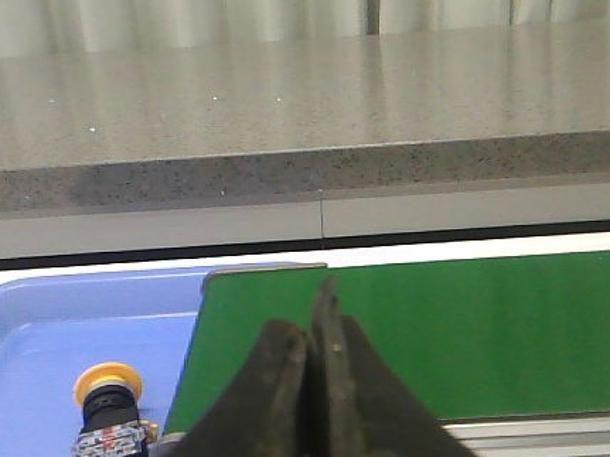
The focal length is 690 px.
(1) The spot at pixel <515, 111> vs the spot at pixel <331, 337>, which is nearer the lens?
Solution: the spot at pixel <331, 337>
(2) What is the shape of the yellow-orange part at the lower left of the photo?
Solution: A round ring
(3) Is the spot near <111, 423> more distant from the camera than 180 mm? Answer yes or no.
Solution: yes
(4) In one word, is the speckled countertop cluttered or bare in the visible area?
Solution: Bare
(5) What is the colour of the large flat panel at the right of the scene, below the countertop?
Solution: The large flat panel is green.
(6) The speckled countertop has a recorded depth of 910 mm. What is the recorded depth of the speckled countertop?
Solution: The recorded depth of the speckled countertop is 910 mm.
